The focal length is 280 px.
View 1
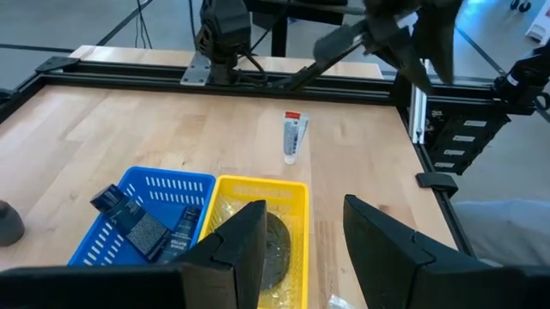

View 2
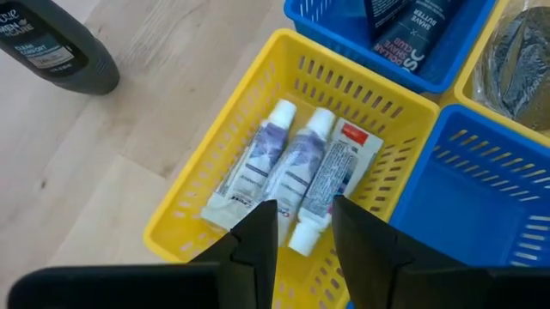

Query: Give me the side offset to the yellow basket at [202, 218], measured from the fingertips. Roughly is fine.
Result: 6cm to the left or so.
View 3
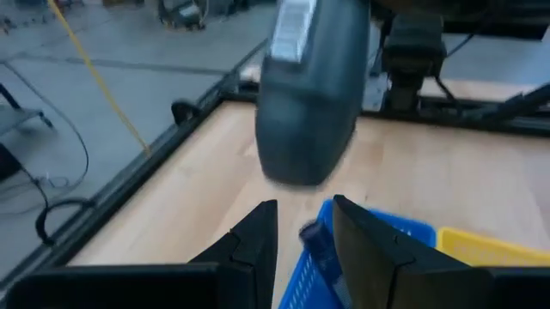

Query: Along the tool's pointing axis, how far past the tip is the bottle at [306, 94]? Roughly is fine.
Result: Still 1cm.
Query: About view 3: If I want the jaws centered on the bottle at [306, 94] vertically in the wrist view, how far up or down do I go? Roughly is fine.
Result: Jog 4cm up.
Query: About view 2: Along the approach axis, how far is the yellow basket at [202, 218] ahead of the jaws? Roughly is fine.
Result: 7cm forward.
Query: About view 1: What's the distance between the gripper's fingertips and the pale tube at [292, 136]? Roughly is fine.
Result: approx 29cm
